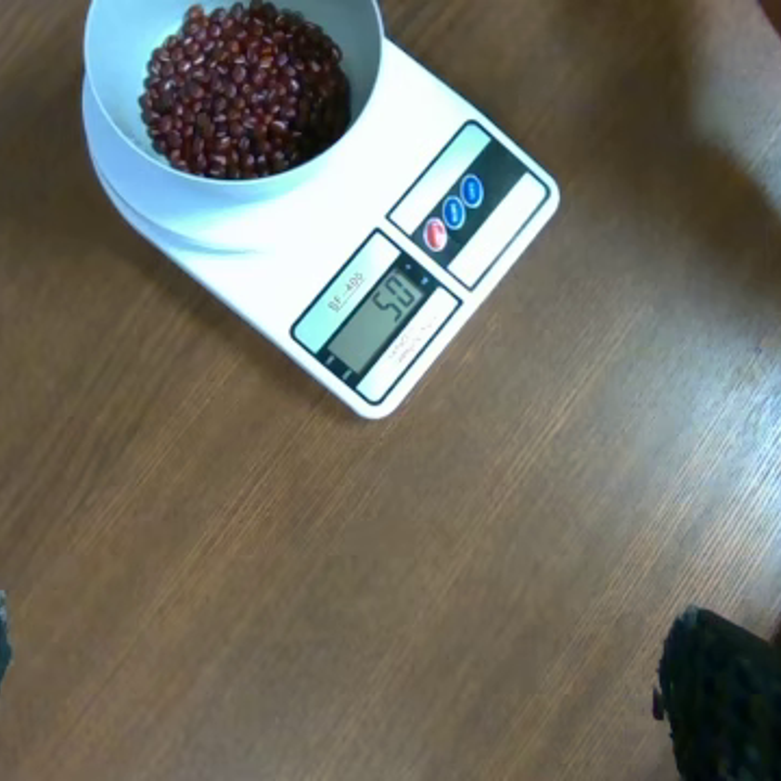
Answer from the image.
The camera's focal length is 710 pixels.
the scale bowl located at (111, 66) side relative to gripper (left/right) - left
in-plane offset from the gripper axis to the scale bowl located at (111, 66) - left 0.098 m, then up 0.066 m
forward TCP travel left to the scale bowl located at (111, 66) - 0.252 m
